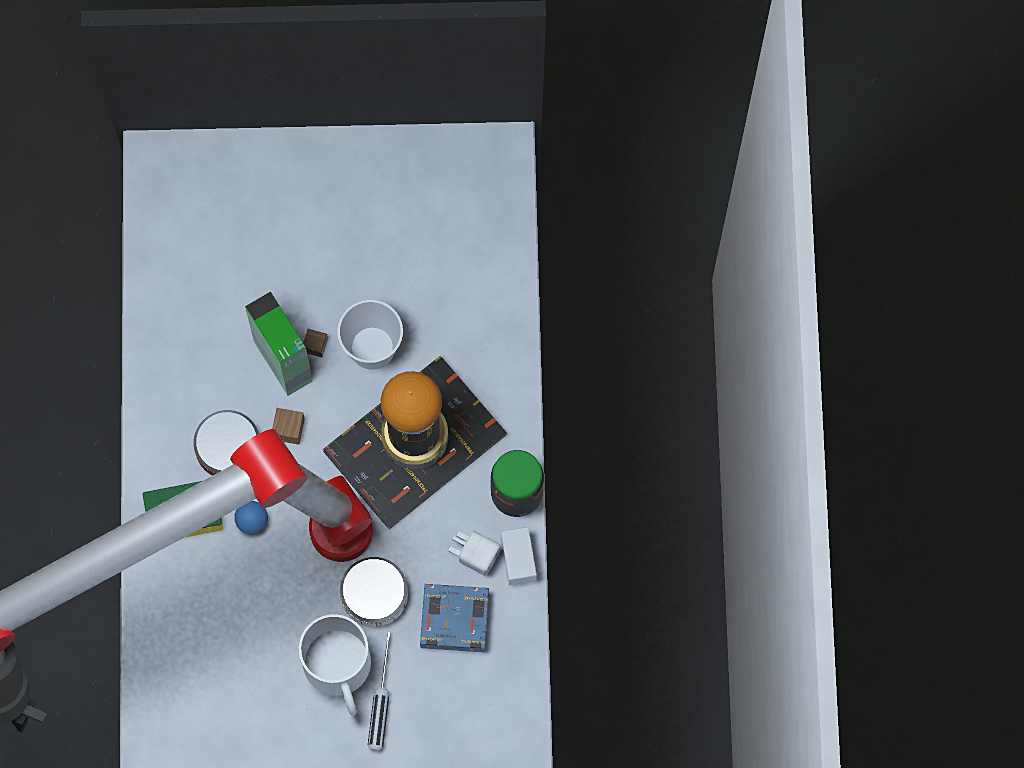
Q1. I'd like the distance from the camera to the jar seen at (517, 483). Reply in plain English.
A1. From the lens, the jar seen at (517, 483) is about 419 centimetres away.

Q2. Looking at this photo, what's the depth of the screwdriver seen at (379, 711)? Reply in plain English.
A2. From where the picture was taken, the screwdriver seen at (379, 711) is about 420 centimetres away.

Q3. What's the distance from my viewpoint to the box seen at (279, 343)? Reply in plain English.
A3. From where the picture was taken, the box seen at (279, 343) is about 417 centimetres away.

Q4. How far is the spot at (385, 431) from me, looking through this camera? Reply in plain English.
A4. The spot at (385, 431) lies at roughly 427 centimetres from the camera.

Q5. The spot at (350, 673) and the jar seen at (517, 483): distance? Reply in plain English.
A5. The distance of the spot at (350, 673) from the jar seen at (517, 483) is about 32 centimetres.

Q6. Find the distance between the charger seen at (476, 551) and the camera. Reply in plain English.
A6. The range from the camera to the charger seen at (476, 551) is 423 centimetres.

